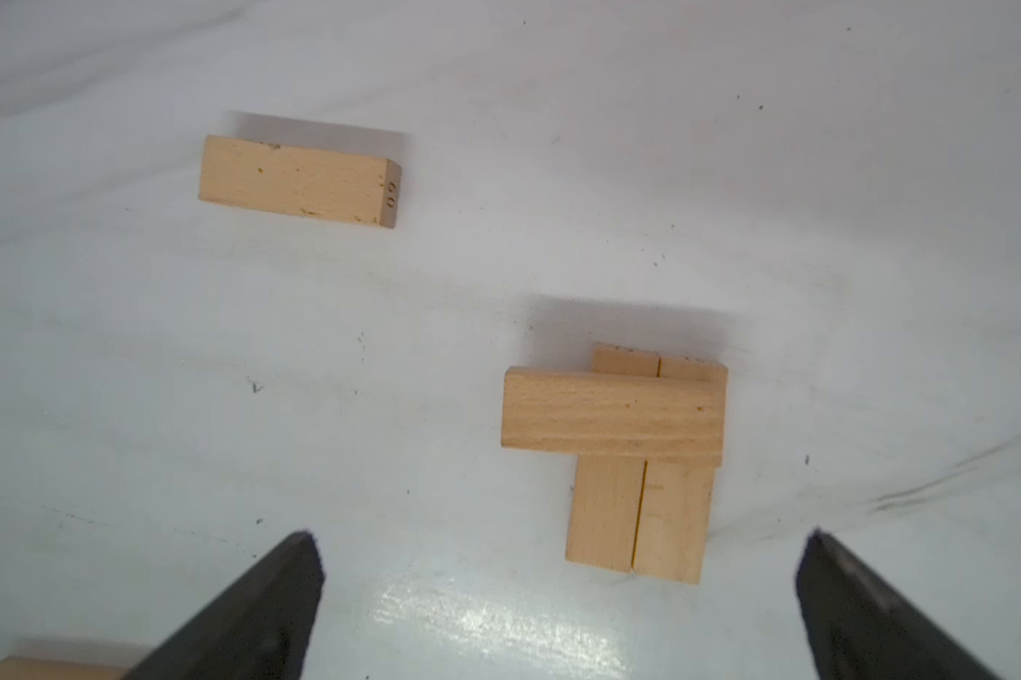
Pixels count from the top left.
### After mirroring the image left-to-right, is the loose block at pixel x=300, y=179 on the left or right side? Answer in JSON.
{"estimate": "right"}

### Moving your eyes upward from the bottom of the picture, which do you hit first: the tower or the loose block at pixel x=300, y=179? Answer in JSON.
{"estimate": "the tower"}

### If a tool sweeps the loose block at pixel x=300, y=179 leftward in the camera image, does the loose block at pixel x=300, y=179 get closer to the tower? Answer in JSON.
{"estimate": "no"}

